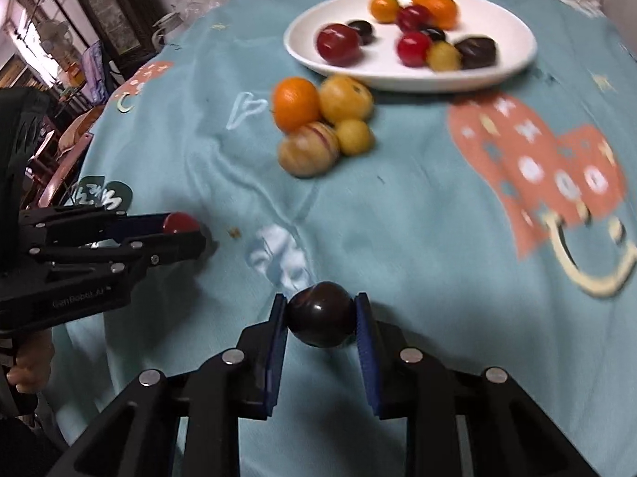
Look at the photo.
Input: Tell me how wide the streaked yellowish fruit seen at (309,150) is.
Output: 3.9 centimeters
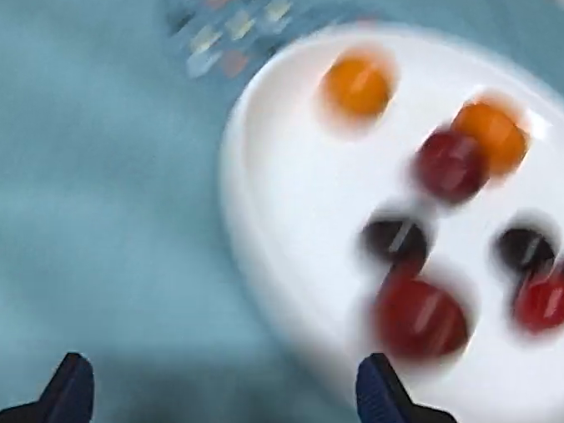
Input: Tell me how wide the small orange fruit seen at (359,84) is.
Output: 3.6 centimeters
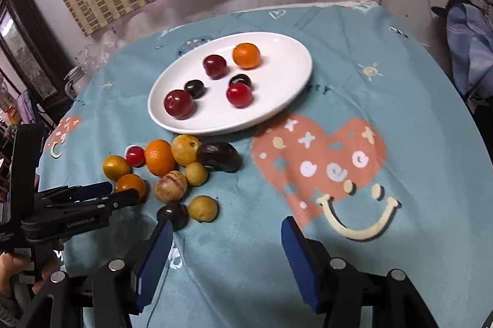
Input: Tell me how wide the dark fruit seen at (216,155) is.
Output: 3.1 centimeters
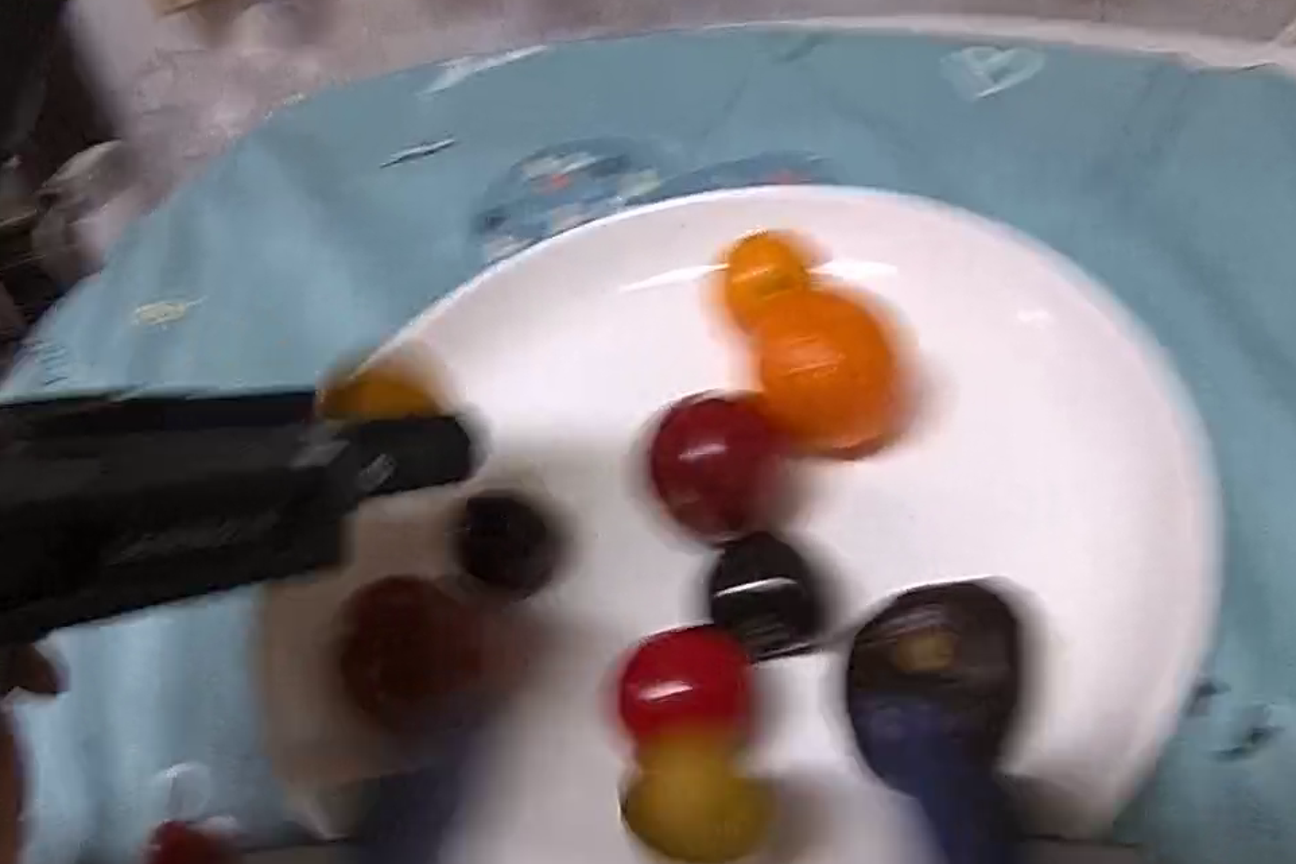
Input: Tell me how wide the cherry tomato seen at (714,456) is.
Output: 3.4 centimeters
